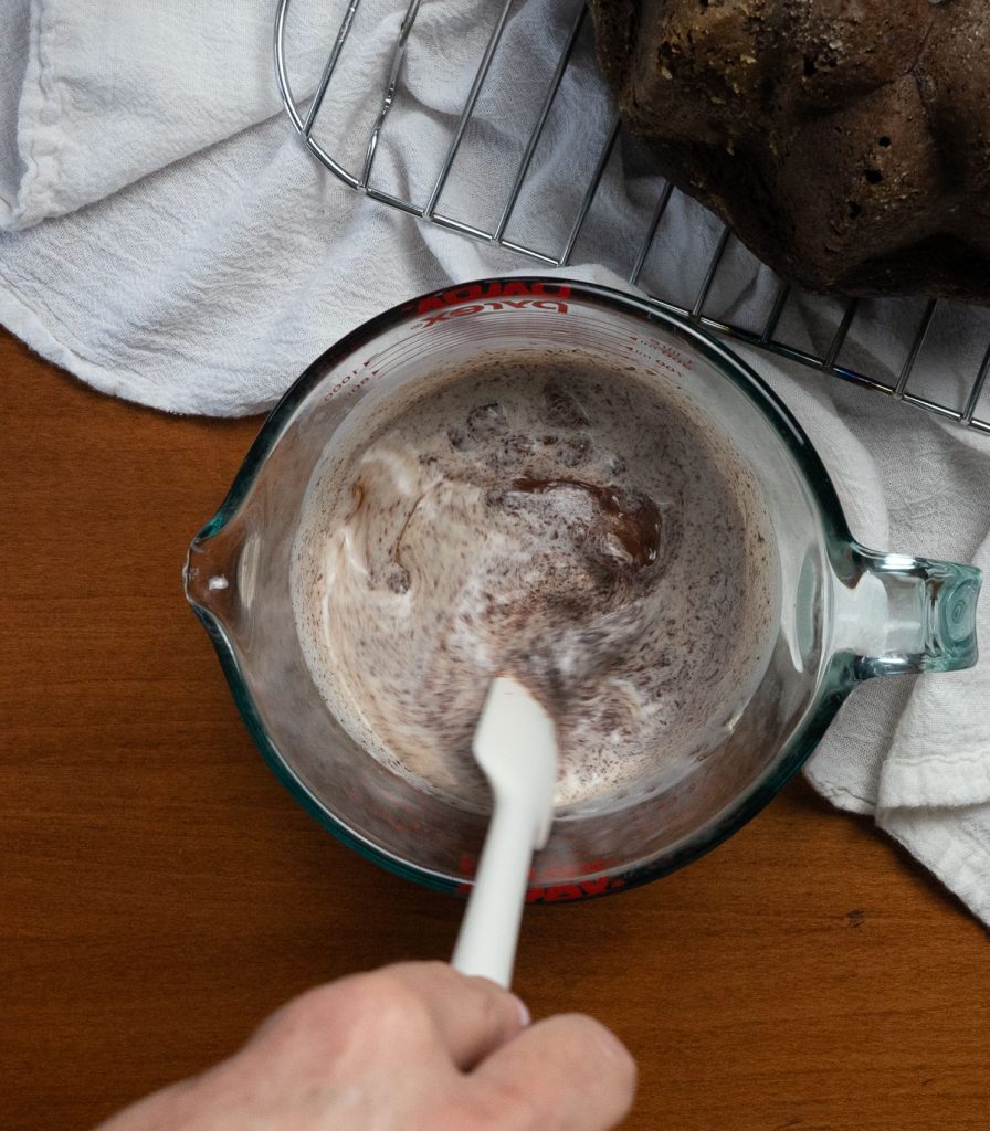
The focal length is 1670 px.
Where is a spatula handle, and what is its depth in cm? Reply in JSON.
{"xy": [497, 897], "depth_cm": 49.5}
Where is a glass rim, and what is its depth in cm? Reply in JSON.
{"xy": [725, 369], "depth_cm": 53.4}
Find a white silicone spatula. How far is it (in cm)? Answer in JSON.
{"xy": [509, 827], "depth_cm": 53.0}
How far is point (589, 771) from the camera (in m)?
0.59
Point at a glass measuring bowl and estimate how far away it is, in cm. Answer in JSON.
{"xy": [772, 714], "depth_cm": 56.4}
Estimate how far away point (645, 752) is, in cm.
59.2
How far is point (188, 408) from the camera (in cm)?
63.3
